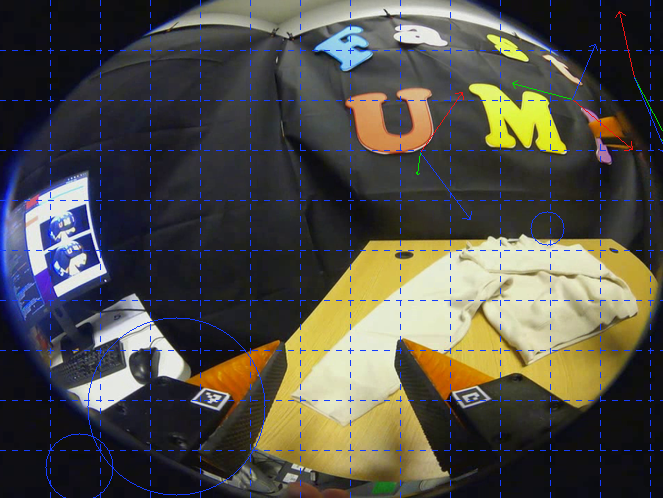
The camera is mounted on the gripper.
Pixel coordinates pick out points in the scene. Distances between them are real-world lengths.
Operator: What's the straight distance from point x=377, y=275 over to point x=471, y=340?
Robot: 27.6 cm
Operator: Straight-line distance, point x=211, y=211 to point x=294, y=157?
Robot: 36.8 cm
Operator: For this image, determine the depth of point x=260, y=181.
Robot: 69.1 cm
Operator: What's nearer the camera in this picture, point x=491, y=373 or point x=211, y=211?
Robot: point x=491, y=373
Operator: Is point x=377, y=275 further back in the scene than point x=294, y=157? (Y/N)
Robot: N
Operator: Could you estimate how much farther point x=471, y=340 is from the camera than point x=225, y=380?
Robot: 14.9 cm
